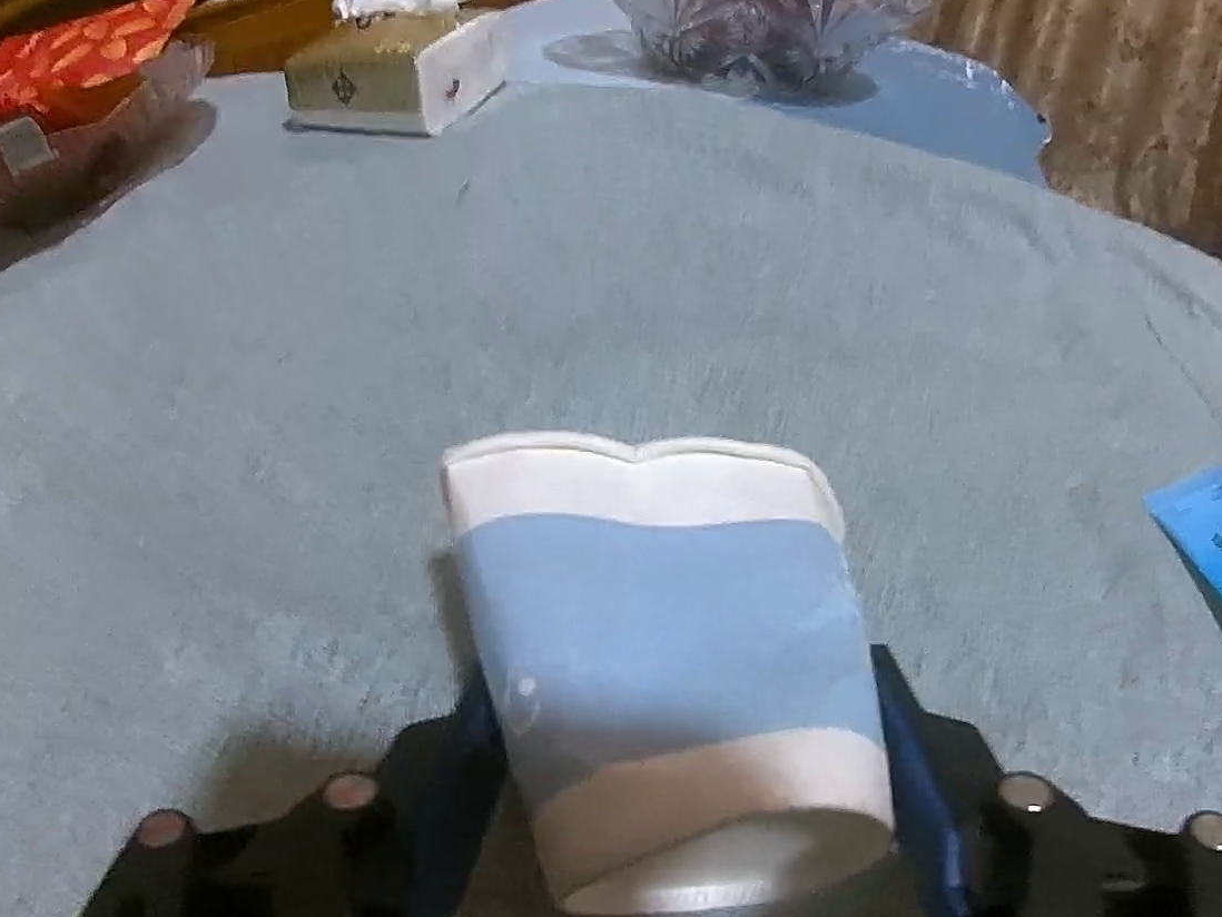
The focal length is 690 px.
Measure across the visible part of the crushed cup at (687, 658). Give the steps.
True span ≈ 5.8 cm
Endpoints: (488, 698), (864, 623)
Apparent span = √((864 - 488)² + (698 - 623)²) = 383 px
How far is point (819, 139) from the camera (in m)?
0.316
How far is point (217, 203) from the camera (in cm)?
26.7
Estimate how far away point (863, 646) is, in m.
0.102
